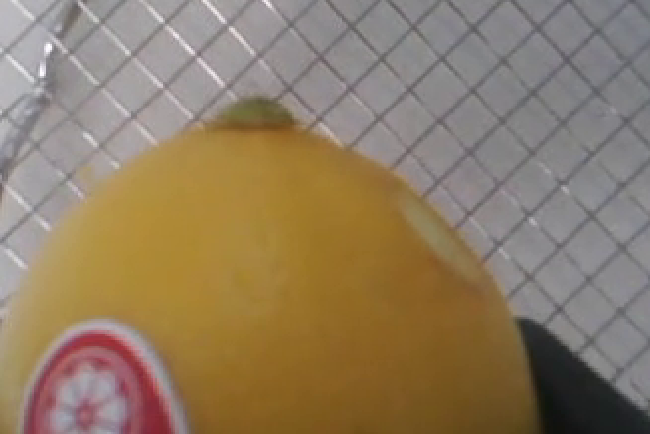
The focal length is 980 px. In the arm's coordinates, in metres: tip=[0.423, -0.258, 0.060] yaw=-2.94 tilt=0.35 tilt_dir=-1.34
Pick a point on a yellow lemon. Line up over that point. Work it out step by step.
Yellow lemon: at (271, 373)
Going straight down, the gripper lands at: (261, 388)
Error right in the picture ≈ 0.000 m
Error up in the picture ≈ 0.012 m
Picture right, in the arm's axes = (cos(yaw), sin(yaw)) = (cos(-2.94), sin(-2.94)) = (-0.980, -0.200)
Picture up, in the arm's axes = (-sin(yaw), cos(yaw)) = (0.200, -0.980)
Move = error right × picture right + error up × picture up = 0.000 × (-0.980, -0.200) + 0.012 × (0.200, -0.980) = (0.002, -0.012) m
New position = tip + move = (0.423, -0.258) + (0.002, -0.012) = (0.425, -0.270) m
Distance to move = √(0.002² + (-0.012)²) = 0.012 m
Lined up already (within 0.02 m)? 0.012 < 0.02, so yes
